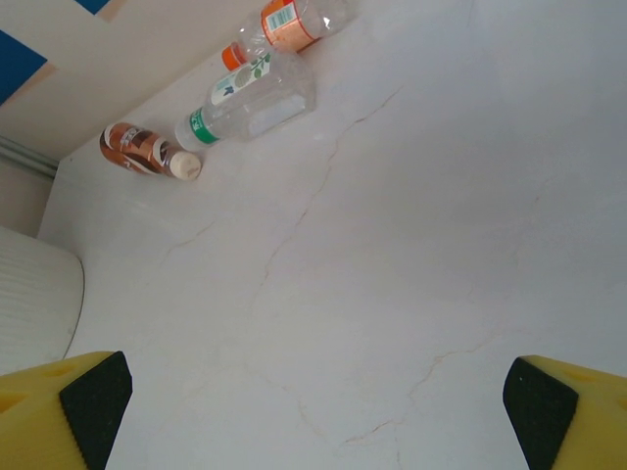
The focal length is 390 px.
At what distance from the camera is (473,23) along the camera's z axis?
1.012 ft

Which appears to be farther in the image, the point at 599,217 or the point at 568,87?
the point at 568,87

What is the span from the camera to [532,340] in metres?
0.213

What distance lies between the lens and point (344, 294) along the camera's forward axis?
29.2 centimetres

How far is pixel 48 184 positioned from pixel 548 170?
34.58 inches

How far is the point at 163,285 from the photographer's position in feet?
1.397

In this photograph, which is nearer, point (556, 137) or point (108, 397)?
point (108, 397)

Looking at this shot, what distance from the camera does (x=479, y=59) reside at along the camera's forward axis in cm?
29.5

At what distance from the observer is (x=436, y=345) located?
0.241m

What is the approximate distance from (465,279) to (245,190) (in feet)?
0.791

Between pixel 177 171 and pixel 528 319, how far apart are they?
377mm

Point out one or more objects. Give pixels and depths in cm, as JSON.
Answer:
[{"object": "brown bottle", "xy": [148, 149], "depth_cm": 46.2}]

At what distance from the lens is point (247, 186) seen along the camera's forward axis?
1.317 ft

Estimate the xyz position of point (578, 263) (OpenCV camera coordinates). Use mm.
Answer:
(149, 16, 213)

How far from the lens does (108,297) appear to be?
48.5 cm

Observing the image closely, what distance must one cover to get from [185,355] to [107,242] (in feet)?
0.843

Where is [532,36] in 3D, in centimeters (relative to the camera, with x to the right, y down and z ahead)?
(16.0, -14.4, 27.6)

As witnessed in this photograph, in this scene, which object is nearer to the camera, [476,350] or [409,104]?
[476,350]
